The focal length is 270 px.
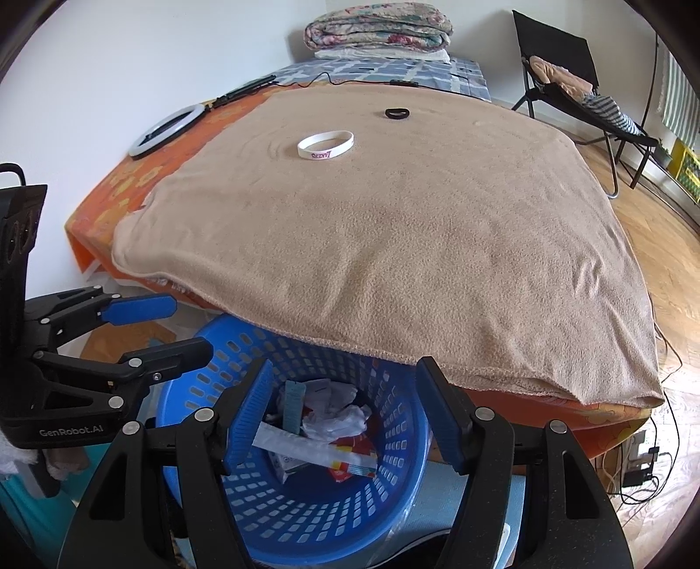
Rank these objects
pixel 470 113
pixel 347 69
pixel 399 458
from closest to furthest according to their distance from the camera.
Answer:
pixel 399 458
pixel 470 113
pixel 347 69

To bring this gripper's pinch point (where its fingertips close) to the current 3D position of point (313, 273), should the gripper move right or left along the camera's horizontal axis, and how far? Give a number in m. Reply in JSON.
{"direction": "left", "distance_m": 0.024}

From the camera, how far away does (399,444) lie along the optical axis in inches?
8.86

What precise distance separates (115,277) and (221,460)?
1.107ft

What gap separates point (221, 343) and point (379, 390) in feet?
0.60

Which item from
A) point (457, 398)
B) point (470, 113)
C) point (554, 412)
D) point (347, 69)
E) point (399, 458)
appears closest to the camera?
point (457, 398)

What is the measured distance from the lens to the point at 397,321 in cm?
17.1

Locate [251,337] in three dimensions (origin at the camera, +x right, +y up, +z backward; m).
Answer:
(-0.102, -0.050, -0.281)

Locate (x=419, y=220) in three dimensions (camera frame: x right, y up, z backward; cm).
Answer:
(6.3, 6.0, -21.5)

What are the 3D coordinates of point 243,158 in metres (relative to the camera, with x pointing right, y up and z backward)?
(-0.134, 0.176, -0.309)

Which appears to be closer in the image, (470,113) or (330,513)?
(330,513)

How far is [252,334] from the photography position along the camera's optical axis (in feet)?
0.91

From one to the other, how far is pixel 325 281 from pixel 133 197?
419mm

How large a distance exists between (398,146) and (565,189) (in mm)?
230

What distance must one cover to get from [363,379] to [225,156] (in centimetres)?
36.2

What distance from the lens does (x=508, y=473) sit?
0.05 metres

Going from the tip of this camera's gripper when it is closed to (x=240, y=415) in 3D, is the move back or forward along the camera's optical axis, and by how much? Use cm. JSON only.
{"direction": "back", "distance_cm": 5.3}

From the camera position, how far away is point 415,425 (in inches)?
7.11

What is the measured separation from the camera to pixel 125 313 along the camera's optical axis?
0.14 meters

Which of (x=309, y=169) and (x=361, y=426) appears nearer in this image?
(x=309, y=169)

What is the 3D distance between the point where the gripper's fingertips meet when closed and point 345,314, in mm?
53

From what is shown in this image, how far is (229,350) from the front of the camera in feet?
0.90

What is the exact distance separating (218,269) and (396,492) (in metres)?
0.23

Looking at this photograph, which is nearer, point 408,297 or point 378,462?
point 408,297

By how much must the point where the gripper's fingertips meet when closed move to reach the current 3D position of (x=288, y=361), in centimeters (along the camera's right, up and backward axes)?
(-7.6, -5.8, -22.0)

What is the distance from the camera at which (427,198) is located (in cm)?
22.9

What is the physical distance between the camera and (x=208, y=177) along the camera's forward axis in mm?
296
